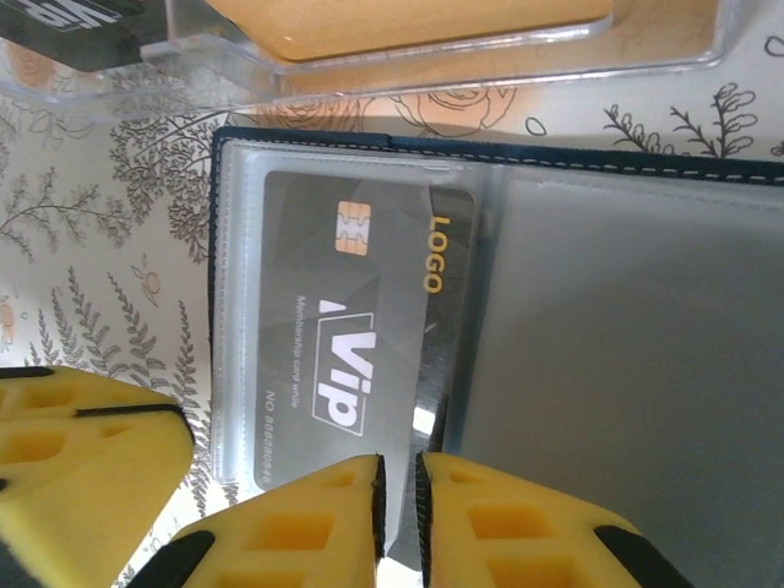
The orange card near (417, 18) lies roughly 3.3 inches from the fingertips.
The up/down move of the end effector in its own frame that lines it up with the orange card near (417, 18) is 3.2 inches up.
